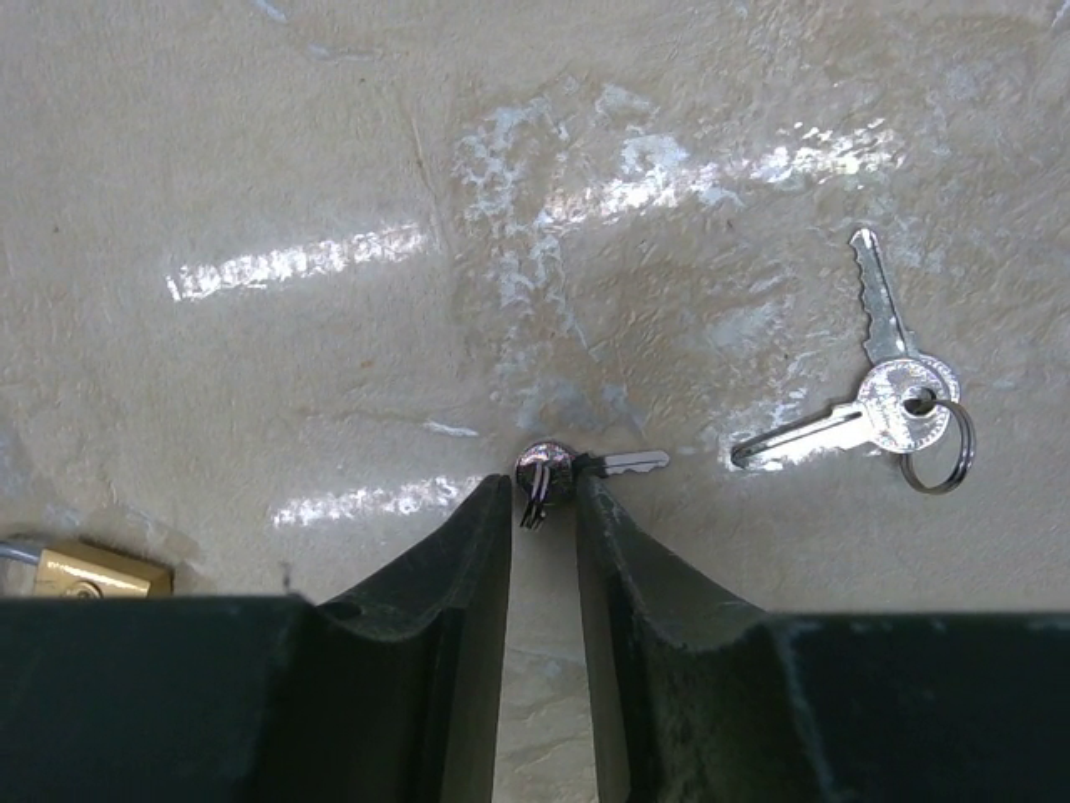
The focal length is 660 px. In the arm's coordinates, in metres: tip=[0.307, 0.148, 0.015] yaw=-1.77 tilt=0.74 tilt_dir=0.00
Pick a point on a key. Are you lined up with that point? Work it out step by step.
Key: pixel (565, 460)
Going straight down, the gripper lands at: (543, 488)
Gap right in the picture ≈ 0.005 m
Gap up in the picture ≈ 0.007 m
Picture right, in the arm's axes = (cos(yaw), sin(yaw)) = (cos(-1.77), sin(-1.77)) = (-0.198, -0.980)
Picture up, in the arm's axes = (-sin(yaw), cos(yaw)) = (0.980, -0.198)
Move = gap right × picture right + gap up × picture up = 0.005 × (-0.198, -0.980) + 0.007 × (0.980, -0.198) = (0.006, -0.006) m
Target = tip + move = (0.307, 0.148) + (0.006, -0.006) = (0.313, 0.142) m
Length of the move = √(0.006² + (-0.006)²) = 0.008 m
Lined up (within 0.02 m)? 0.008 < 0.02, so yes
